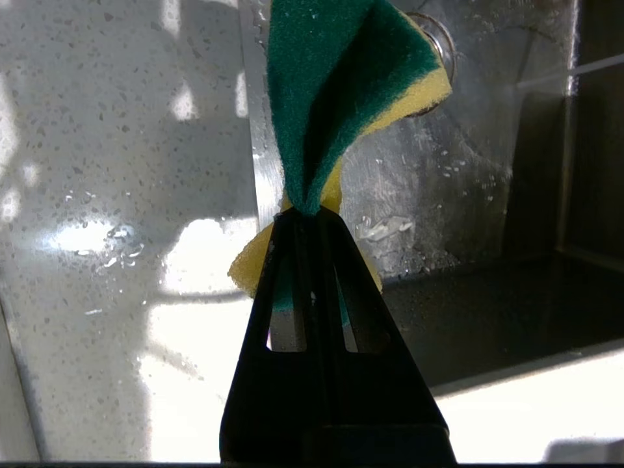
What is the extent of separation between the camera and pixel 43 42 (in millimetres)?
208

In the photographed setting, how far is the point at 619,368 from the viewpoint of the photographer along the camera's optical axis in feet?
1.377

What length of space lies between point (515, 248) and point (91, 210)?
567 mm

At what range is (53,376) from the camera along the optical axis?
0.785 feet

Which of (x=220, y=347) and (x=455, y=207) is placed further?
(x=455, y=207)

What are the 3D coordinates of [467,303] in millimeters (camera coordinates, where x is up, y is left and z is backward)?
(-82, -178, -507)

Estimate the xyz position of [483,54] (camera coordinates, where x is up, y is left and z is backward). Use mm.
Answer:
(223, -211, -550)

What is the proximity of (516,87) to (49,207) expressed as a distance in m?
0.567

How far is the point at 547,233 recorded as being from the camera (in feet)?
2.076

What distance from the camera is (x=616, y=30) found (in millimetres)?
533

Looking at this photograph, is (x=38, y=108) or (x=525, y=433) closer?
(x=38, y=108)

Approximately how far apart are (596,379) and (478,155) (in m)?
0.292

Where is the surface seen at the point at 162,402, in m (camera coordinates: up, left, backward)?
(-0.111, 0.098, -0.265)

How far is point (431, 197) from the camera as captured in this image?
22.17 inches

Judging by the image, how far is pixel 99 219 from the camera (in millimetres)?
232

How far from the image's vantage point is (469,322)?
1.533ft

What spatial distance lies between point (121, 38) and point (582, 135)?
58.6cm

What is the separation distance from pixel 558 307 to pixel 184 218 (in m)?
0.436

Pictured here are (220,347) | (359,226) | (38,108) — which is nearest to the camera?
(38,108)

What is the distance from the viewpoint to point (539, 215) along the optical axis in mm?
623

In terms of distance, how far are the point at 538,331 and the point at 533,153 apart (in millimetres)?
269

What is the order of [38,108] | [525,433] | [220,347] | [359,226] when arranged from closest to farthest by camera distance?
[38,108] < [220,347] < [525,433] < [359,226]

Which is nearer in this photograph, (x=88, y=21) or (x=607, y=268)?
(x=88, y=21)
